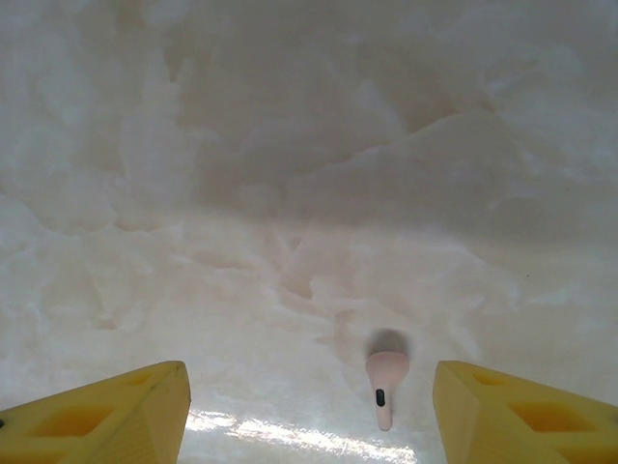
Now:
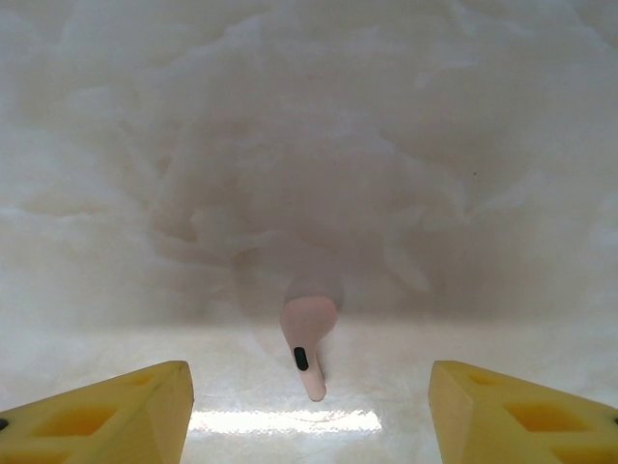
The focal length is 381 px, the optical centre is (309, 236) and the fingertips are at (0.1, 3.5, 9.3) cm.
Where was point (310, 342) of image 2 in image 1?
[388, 386]
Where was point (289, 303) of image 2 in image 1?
[375, 354]
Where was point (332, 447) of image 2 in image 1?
out of view
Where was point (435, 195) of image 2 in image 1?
[493, 289]
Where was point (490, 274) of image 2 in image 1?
[531, 353]
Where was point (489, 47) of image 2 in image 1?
[549, 186]
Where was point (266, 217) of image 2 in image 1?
[365, 288]
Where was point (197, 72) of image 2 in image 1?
[329, 181]
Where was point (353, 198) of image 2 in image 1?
[431, 283]
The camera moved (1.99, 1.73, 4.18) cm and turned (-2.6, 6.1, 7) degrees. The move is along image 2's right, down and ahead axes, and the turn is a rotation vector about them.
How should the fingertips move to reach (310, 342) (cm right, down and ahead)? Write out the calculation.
Same point in image 1: (388, 386)
Lens distortion: small
Without the rotation = (388, 386) rotated by (2.6, -6.1, -7) degrees = (362, 356)
Shift in x = 362 - 310 = 52 px
Pixels from centre = 362 - 309 = 53 px
Depth = (focal length * move right - pixels from centre * move ahead) / shift = (381 * 1.99 - 53 * 4.18) / 52 = (758.19 - 221.54) / 52 = 536.65 / 52 = 10.3 cm
Right of the camera = (x - centre x) * depth / focal length = (310 - 309) * 10.3 / 381 = 0.0 cm
Down from the camera = (y - centre y) * depth / focal length = (342 - 236) * 10.3 / 381 = 2.9 cm
Offset = (right, down, depth) - fingertips = (0.0, 2.9, 10.3) - (0.1, 3.5, 9.3) = (-0.1, -0.6, 1.0) cm
Would closing now pinch that exact spot? maybe
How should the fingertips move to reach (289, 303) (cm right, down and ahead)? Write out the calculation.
Same point in image 1: (375, 354)
Lens distortion: small
Without the rotation = (375, 354) rotated by (2.6, -6.1, -7) degrees = (346, 328)
Shift in x = 346 - 289 = 57 px
Pixels from centre = 346 - 309 = 37 px
Depth = (focal length * move right - pixels from centre * move ahead) / shift = (381 * 1.99 - 37 * 4.18) / 57 = (758.19 - 154.66) / 57 = 603.53 / 57 = 10.6 cm
Right of the camera = (x - centre x) * depth / focal length = (289 - 309) * 10.6 / 381 = -0.6 cm
Down from the camera = (y - centre y) * depth / focal length = (303 - 236) * 10.6 / 381 = 1.9 cm
Offset = (right, down, depth) - fingertips = (-0.6, 1.9, 10.6) - (0.1, 3.5, 9.3) = (-0.7, -1.6, 1.3) cm
Would closing now pinch that exact spot? no
